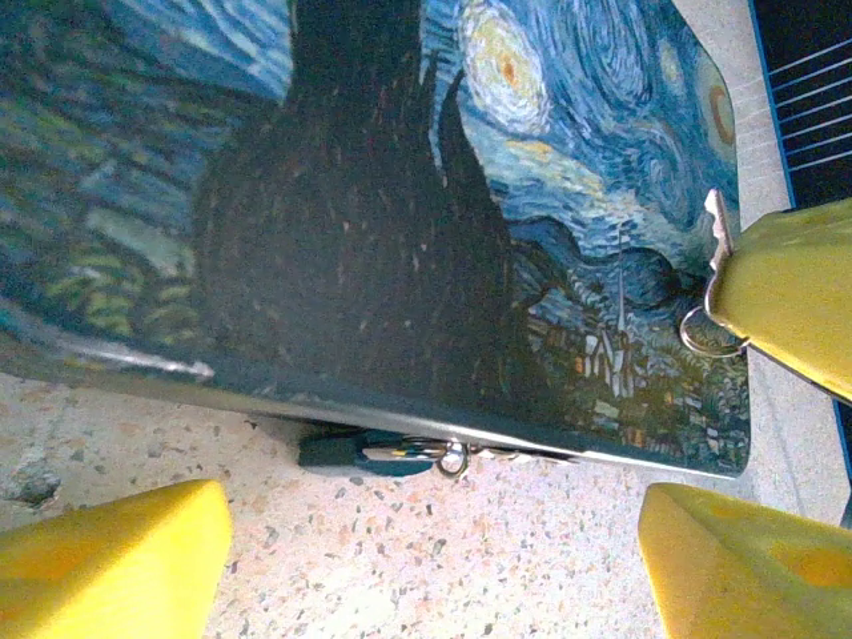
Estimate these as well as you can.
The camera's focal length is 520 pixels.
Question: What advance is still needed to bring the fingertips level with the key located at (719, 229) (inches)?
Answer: Approx. 1.5 in.

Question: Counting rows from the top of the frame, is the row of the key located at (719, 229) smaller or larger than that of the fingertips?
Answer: The row number is smaller for the key located at (719, 229).

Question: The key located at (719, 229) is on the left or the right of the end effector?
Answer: Right, I think.

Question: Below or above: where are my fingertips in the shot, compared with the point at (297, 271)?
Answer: In the shot, the fingertips are below the point at (297, 271).

